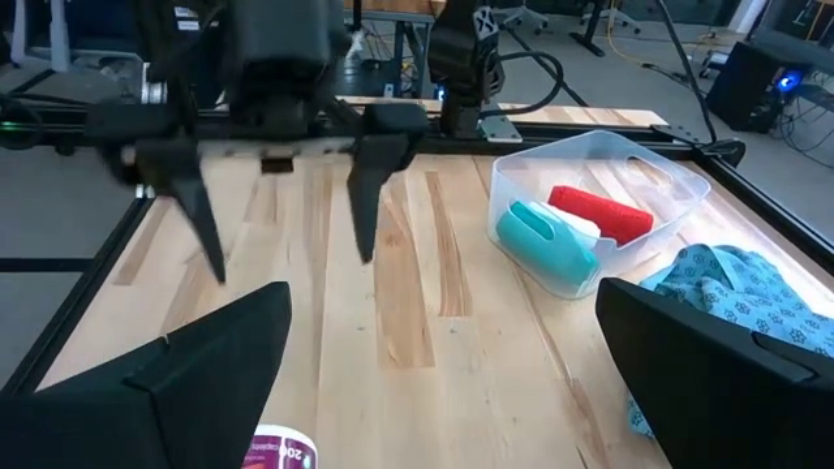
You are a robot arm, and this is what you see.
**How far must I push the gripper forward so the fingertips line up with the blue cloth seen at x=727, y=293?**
About 0.154 m.

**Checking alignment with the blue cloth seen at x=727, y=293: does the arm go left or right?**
Right.

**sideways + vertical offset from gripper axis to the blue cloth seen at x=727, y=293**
Right 0.200 m, then down 0.083 m.

